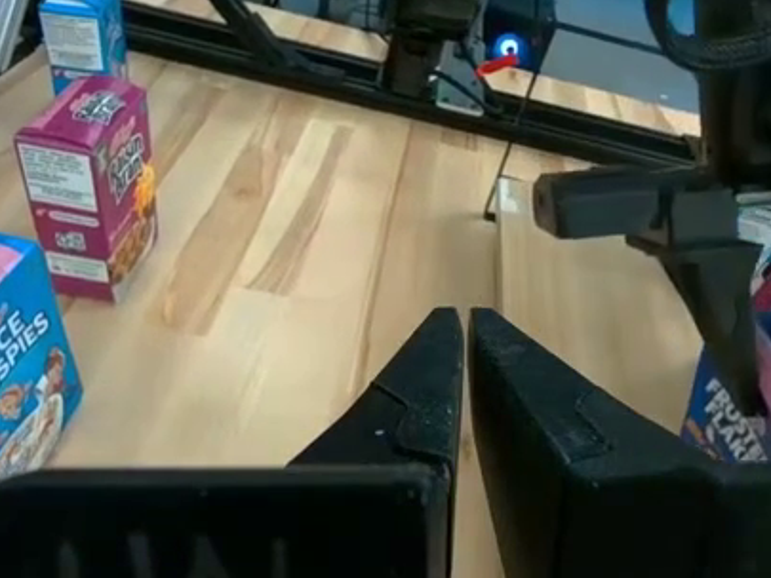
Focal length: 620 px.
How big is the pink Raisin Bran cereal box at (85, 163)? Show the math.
Real size ≈ 13.4 cm
Edge pixels: (77, 80), (98, 297)
Size in the image = √((98 - 77)² + (297 - 80)²) = 218 px
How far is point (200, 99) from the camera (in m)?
0.602
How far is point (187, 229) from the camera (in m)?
0.467
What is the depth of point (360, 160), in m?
0.581
